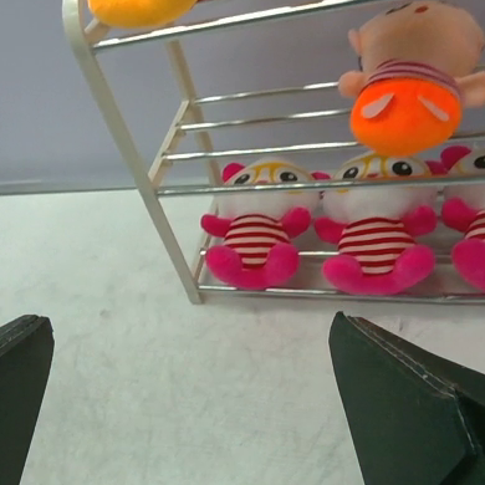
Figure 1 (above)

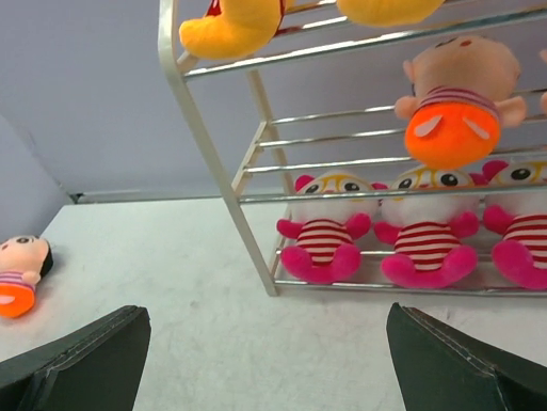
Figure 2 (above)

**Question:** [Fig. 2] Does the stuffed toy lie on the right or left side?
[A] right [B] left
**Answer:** A

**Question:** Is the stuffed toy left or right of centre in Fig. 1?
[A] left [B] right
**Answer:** B

